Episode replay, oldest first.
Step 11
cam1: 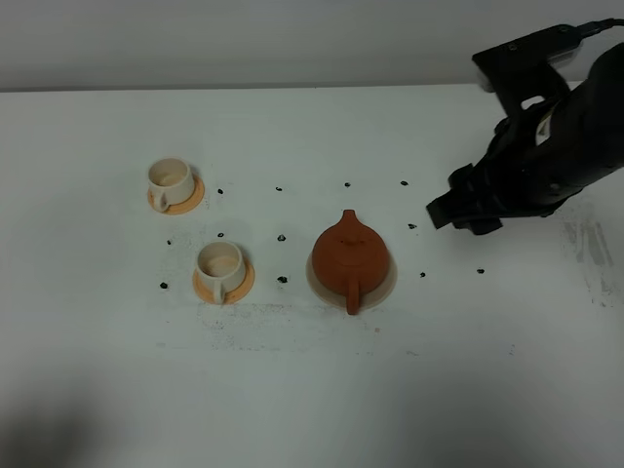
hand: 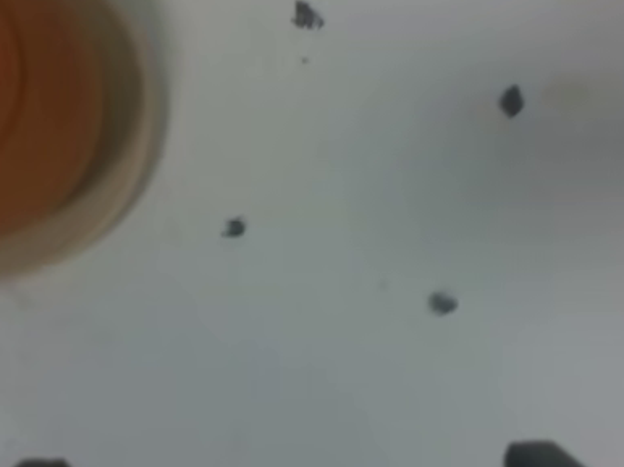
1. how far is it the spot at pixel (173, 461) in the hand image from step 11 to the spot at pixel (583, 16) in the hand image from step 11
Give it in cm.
19.1 cm
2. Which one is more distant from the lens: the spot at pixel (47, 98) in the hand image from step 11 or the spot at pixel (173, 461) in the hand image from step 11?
The spot at pixel (173, 461) in the hand image from step 11
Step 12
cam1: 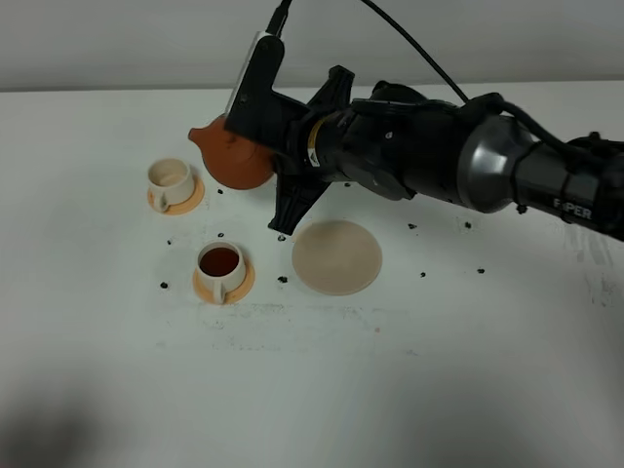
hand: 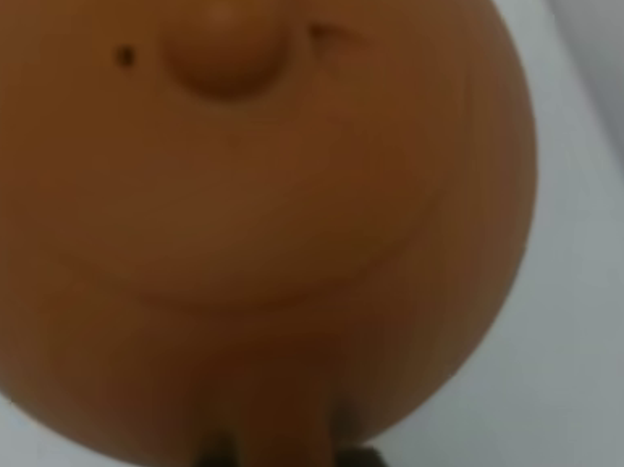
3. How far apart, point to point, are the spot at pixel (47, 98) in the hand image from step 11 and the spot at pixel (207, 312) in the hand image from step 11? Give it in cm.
8.8 cm
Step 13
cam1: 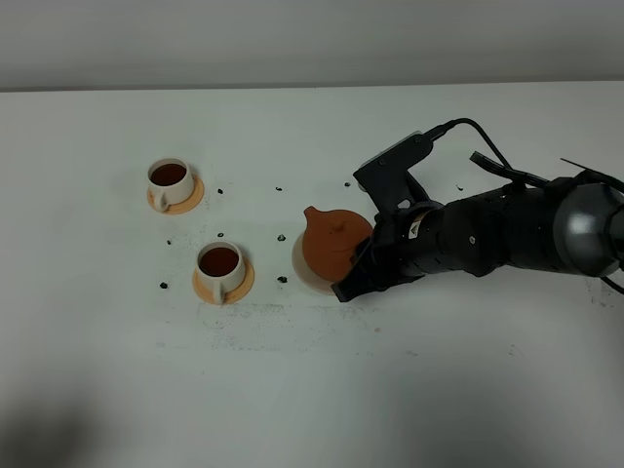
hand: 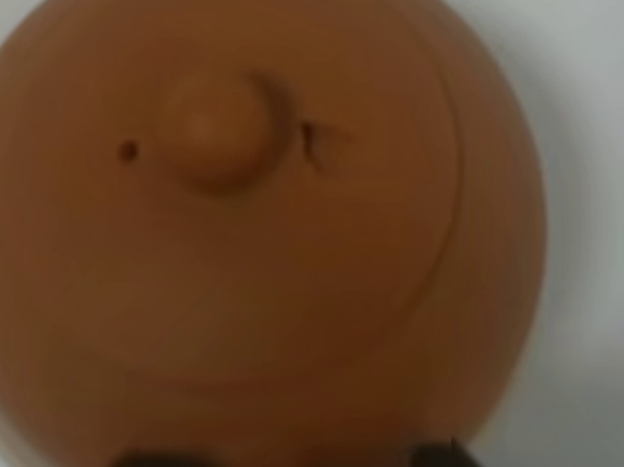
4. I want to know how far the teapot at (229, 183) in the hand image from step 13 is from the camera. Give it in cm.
12.1 cm
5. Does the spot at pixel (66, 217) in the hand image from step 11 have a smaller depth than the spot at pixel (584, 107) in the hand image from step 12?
Yes
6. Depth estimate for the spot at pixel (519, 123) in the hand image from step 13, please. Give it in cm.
17.9 cm
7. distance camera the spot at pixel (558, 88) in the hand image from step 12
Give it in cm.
39.0 cm
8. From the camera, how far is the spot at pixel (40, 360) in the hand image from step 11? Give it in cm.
30.5 cm
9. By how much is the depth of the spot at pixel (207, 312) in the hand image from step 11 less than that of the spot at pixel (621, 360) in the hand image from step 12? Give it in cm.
6.1 cm
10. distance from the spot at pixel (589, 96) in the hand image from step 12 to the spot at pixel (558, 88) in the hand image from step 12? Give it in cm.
1.6 cm
